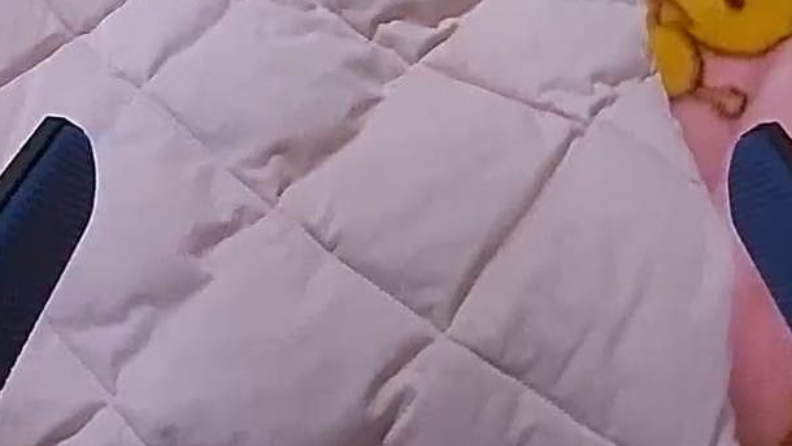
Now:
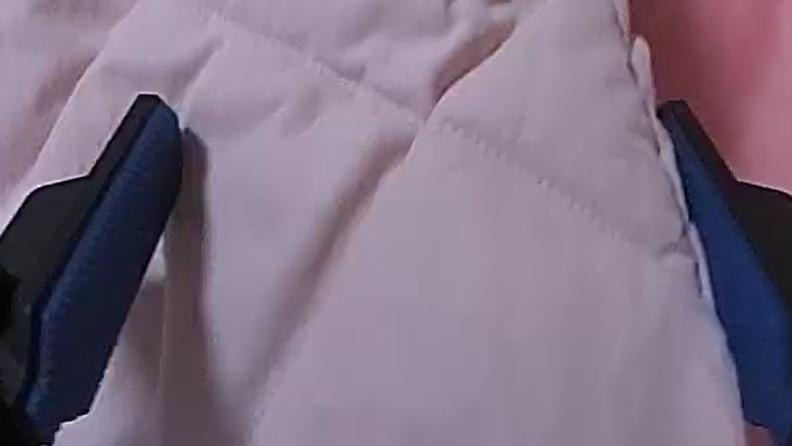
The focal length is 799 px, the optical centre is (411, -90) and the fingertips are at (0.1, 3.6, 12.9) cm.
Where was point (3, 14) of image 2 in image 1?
[324, 67]
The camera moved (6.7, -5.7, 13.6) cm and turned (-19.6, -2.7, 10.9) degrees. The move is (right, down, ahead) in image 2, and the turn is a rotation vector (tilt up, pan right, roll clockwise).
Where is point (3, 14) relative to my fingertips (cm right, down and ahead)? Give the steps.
In image 1: (324, 67)
Lens distortion: too large to triangulate
Depth ≈ 14.5 cm
Right of the camera ≈ -8.2 cm
Down from the camera ≈ 2.1 cm
Offset = (right, down, depth) − fingertips = (-8.2, 2.1, 14.5) − (0.1, 3.6, 12.9) = (-8.3, -1.5, 1.6) cm
Would closing now pinch that exact spot? no
